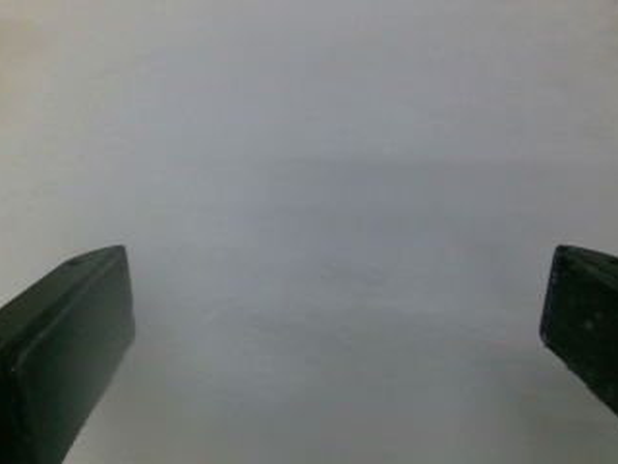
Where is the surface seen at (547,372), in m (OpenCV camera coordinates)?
(0.066, 0.039, 0.117)

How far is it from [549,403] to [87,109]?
21.8cm

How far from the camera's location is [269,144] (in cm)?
17.4

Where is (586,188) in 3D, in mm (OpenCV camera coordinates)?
(96, -15, 148)

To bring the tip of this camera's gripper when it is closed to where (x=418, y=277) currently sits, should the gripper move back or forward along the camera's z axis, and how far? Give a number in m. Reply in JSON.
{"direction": "forward", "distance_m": 0.023}

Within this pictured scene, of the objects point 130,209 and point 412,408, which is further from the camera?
point 130,209

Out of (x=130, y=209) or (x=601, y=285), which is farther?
(x=130, y=209)

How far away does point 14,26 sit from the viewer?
24.8cm

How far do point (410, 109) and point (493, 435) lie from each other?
124mm

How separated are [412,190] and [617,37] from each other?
0.410 feet

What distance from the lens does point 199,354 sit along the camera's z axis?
12.9 centimetres

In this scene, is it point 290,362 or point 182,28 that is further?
point 182,28

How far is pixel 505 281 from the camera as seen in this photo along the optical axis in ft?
0.43

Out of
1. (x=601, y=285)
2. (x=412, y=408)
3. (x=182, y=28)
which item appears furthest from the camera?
(x=182, y=28)

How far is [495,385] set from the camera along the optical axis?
0.382 ft

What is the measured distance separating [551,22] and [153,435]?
0.773 ft

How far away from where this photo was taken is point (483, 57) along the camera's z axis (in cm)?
19.0

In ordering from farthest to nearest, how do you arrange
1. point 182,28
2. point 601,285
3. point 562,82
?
point 182,28
point 562,82
point 601,285

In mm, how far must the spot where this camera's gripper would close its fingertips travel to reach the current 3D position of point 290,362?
36

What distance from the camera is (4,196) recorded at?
17.3cm

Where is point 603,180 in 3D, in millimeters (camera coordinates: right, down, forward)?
(103, -18, 148)

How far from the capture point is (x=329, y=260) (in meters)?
0.14

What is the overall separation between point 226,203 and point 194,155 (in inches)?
1.23

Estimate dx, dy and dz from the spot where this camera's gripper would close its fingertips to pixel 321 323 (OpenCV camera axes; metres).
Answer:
(-0.002, 0.022, 0.018)

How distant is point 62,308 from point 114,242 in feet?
0.31

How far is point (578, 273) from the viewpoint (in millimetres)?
82

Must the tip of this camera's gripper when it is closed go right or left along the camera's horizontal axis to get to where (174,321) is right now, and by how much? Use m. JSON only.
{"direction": "left", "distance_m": 0.049}
